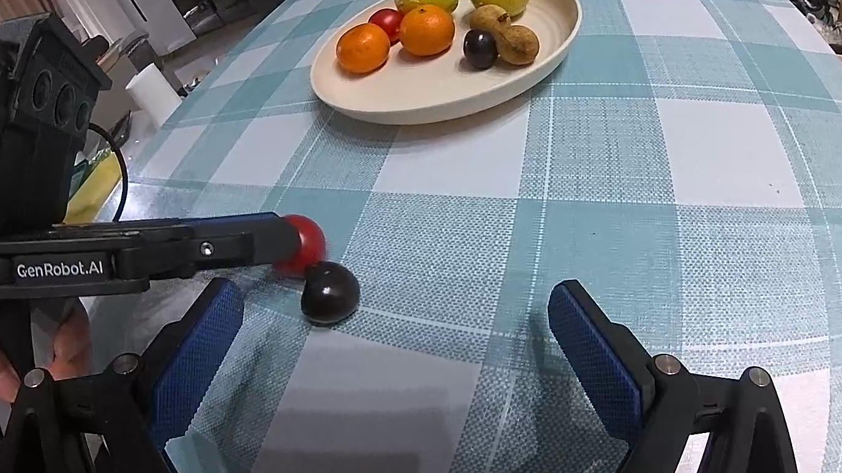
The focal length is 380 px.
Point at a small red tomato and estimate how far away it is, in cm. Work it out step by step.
Location: (311, 253)
Endpoints: (297, 277), (307, 218)
Size in the image = √((307 - 297)² + (277 - 218)²) = 60 px
Physical size ≈ 2.9 cm
Depth = focal length × physical size / size in the image = 380 × 2.9 / 60 = 18.4 cm
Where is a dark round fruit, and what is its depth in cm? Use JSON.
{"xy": [478, 42], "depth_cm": 24.1}
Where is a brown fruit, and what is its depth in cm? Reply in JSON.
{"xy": [517, 42], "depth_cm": 22.4}
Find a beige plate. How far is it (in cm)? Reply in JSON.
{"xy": [410, 89], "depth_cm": 26.7}
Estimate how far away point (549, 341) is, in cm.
13.0
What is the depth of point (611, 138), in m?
0.183
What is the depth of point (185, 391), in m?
0.070
